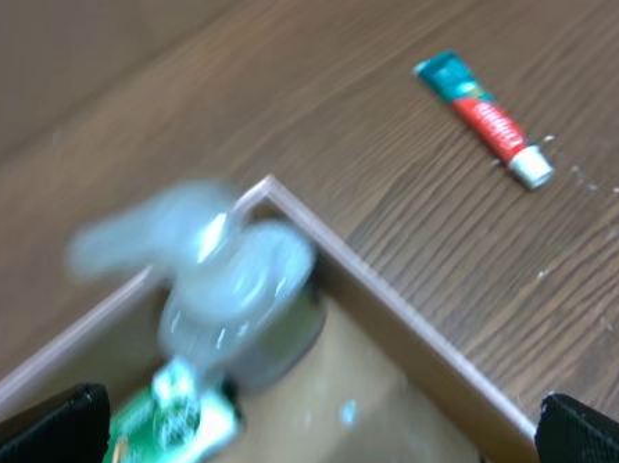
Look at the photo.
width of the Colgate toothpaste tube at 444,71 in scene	26 mm.
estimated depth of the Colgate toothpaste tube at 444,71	369 mm.
